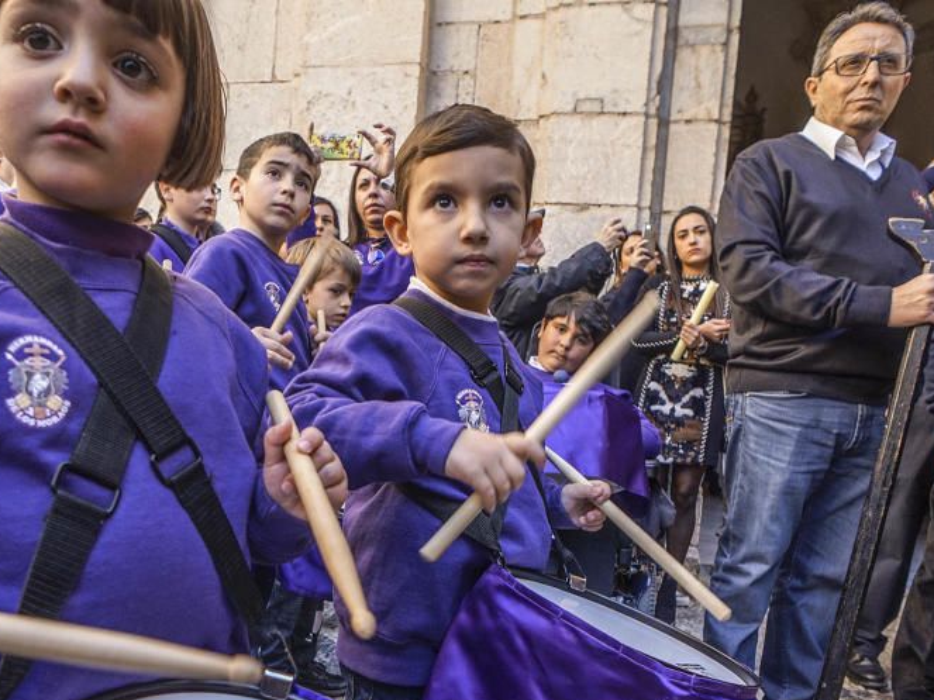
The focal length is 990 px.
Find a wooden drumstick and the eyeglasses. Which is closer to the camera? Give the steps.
Wooden drumstick: at (45, 638), depth ~ 61.9 cm
Eyeglasses: at (862, 65), depth ~ 180.4 cm
Compare the depths: 61.9 < 180.4
Closer to the camera: wooden drumstick
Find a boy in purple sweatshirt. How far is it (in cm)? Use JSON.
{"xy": [434, 409], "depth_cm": 116.4}
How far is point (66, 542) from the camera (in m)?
0.771
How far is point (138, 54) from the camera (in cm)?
84.6
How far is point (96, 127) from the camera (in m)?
0.828
